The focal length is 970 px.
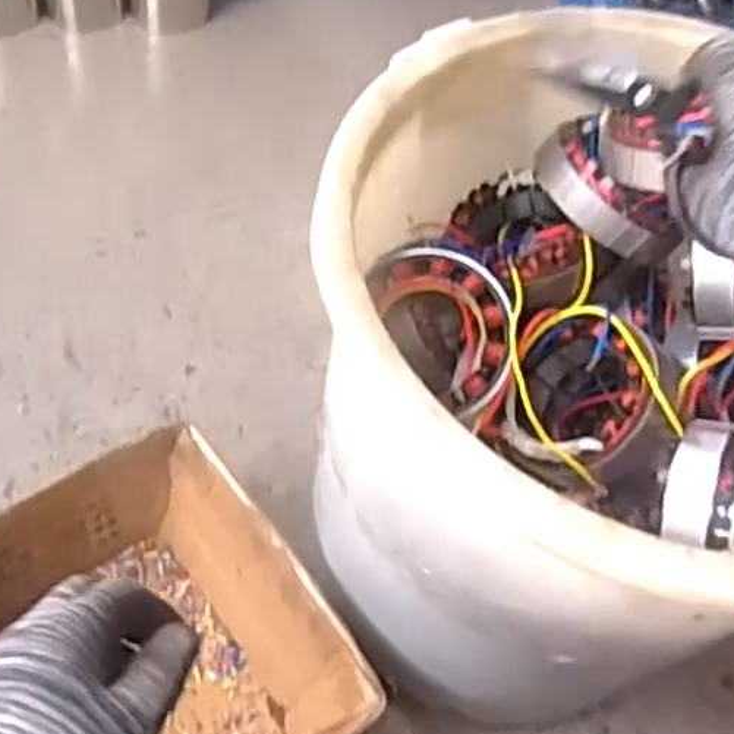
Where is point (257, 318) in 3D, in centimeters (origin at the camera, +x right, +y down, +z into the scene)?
(-12.6, -5.5, 106.1)

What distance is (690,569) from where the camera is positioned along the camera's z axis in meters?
0.472

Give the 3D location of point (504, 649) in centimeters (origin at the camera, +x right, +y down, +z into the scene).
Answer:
(9.0, 19.3, 69.0)

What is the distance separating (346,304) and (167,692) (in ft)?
0.746

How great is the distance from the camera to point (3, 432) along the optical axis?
0.962 meters

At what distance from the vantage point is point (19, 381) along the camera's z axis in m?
0.994

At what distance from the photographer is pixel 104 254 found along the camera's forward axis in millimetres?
1096

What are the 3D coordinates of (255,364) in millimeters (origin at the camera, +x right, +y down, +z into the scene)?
(-125, -5, 1039)

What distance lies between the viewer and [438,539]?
1.969 feet

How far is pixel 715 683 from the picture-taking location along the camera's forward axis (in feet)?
3.112

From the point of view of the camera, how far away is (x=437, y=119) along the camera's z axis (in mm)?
679

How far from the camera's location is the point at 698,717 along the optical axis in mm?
931

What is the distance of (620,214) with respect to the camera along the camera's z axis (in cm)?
66.7

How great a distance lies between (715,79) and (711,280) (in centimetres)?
17.6
